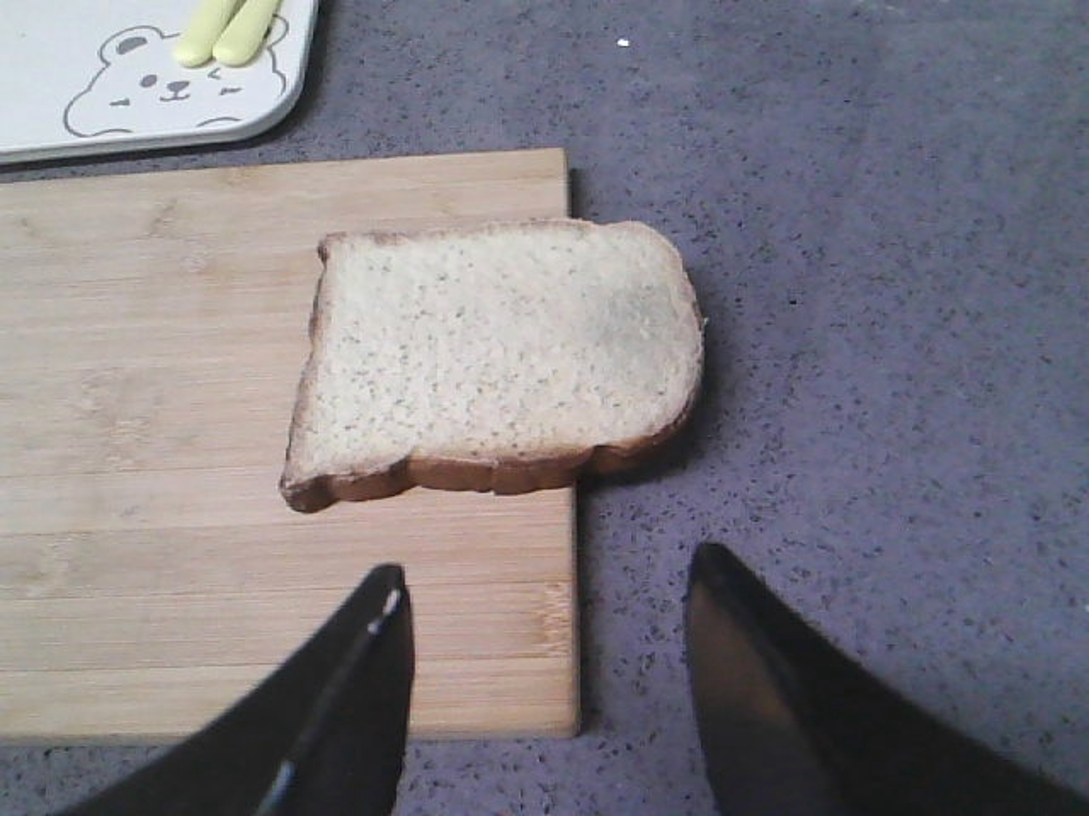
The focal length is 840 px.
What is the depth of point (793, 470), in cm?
28.5
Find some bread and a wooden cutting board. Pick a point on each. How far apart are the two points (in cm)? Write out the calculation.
Bread: pixel (504, 357), depth ≈ 28.4 cm
Wooden cutting board: pixel (164, 577), depth ≈ 26.9 cm
Difference across the image ≈ 12.9 cm
Depth difference = 28.4 − 26.9 = 1.5 cm
Total distance = √(difference across the image² + depth difference²) = √(12.9² + 1.5²) = 13.0 cm
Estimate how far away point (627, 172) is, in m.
0.375
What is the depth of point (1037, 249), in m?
0.329
